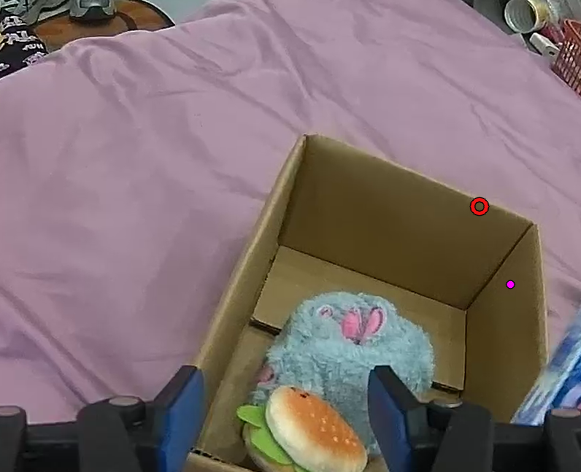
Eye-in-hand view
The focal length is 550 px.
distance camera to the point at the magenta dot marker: 30.2 centimetres.
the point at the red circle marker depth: 30.2 centimetres.
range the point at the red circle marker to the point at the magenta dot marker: 5.0 centimetres.
